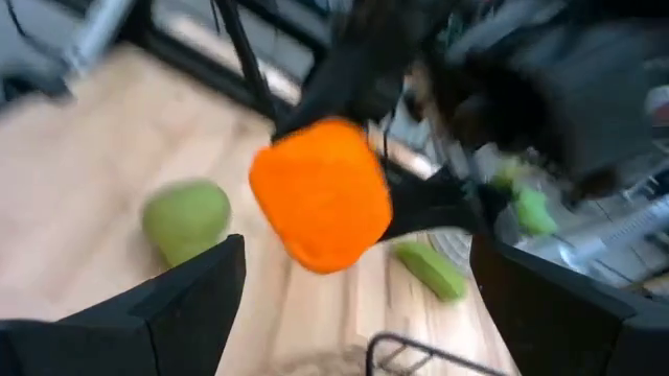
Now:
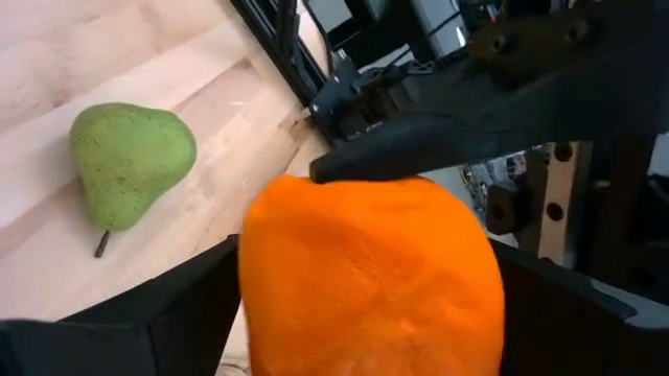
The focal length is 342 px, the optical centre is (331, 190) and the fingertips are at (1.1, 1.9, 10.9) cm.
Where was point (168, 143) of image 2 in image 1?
[207, 202]
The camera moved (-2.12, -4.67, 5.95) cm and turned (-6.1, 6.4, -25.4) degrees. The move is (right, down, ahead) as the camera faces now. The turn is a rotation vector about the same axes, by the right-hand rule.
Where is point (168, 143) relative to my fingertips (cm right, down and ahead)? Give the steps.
Match in image 1: (207, 202)
Lens distortion: small
Without the rotation = (207, 202) rotated by (6.1, -6.4, 25.4) degrees = (177, 100)
Disparity in y = 100 - 143 = -43 px
Pixels from centre = 100 - 190 = -90 px
Depth = (focal length * move down - pixels from centre * move ahead) / disparity = (342 * (-4.67) - (-90) * 5.95) / (-43) = (-1597.14 - (-535.5)) / (-43) = -1061.64 / (-43) = 24.7 cm
Right of the camera = (x - centre x) * depth / focal length = (168 - 331) * 24.7 / 342 = -11.8 cm
Down from the camera = (y - centre y) * depth / focal length = (143 - 190) * 24.7 / 342 = -3.4 cm
From the fingertips = (right, down, depth) - fingertips = (-11.8, -3.4, 24.7) - (1.1, 1.9, 10.9) = (-12.9, -5.3, 13.8) cm
Would closing now pinch that exact spot? no
